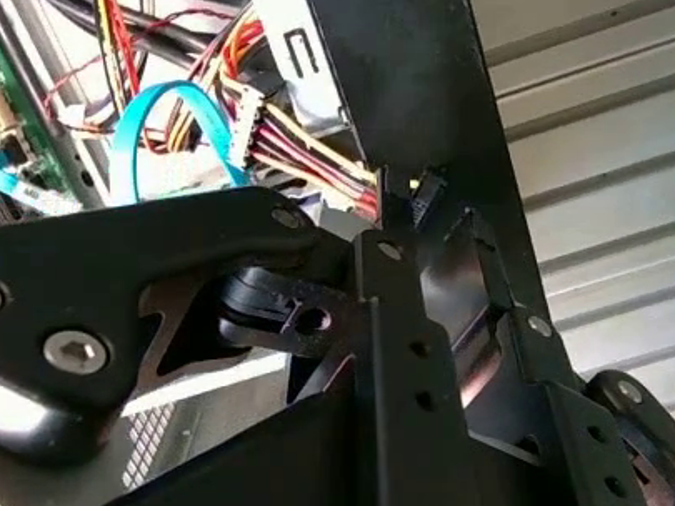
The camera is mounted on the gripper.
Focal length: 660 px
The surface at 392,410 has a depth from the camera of 0.079 m.
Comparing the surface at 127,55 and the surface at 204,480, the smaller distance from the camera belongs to the surface at 204,480.
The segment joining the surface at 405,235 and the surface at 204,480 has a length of 0.073 m.
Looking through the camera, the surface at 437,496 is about 0.070 m away.
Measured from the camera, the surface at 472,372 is 0.123 m away.
